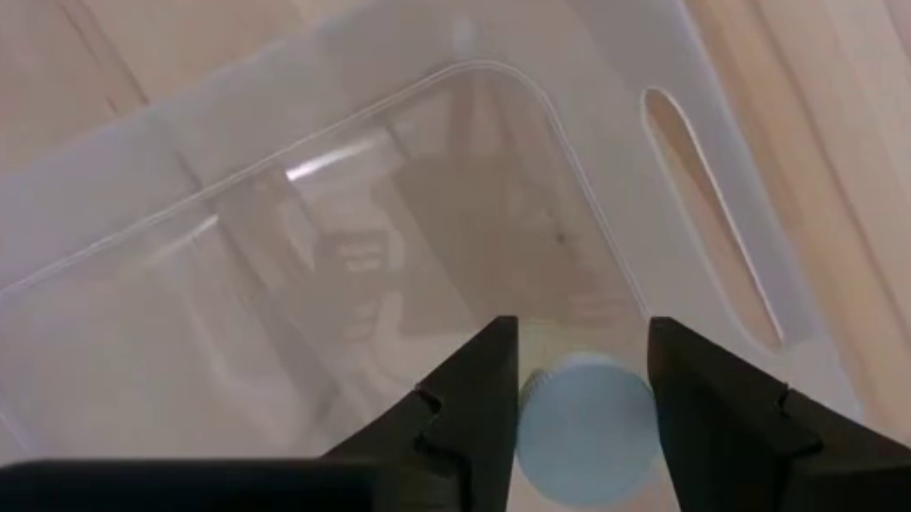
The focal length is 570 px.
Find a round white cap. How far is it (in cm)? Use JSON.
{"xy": [584, 433], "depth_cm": 9.7}
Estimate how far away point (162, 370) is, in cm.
15.8
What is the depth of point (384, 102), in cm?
15.8
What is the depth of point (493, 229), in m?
0.16
